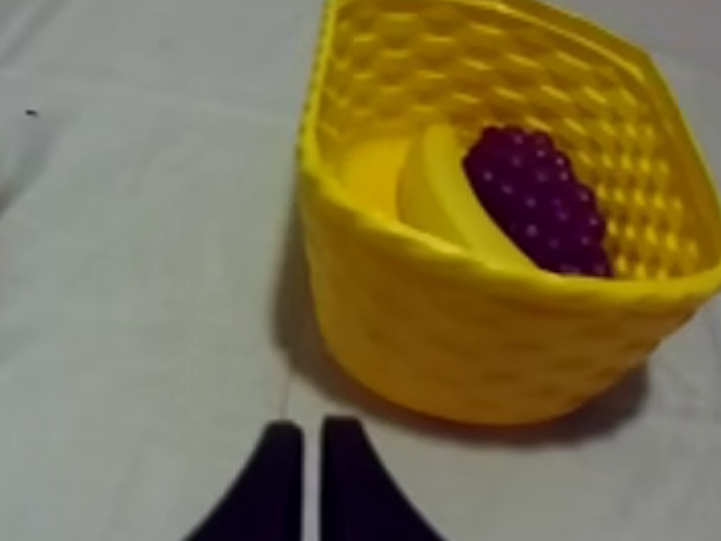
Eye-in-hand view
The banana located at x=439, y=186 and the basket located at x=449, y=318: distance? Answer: Around 12.3 centimeters.
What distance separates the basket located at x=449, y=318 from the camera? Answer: Around 27.2 centimeters.
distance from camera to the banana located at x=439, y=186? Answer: Around 38.1 centimeters.
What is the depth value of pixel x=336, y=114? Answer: Around 38.5 centimeters.
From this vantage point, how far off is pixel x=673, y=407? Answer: Around 35.8 centimeters.
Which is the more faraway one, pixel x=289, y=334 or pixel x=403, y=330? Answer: Pixel x=289, y=334.
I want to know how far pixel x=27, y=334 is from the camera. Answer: Around 32.2 centimeters.
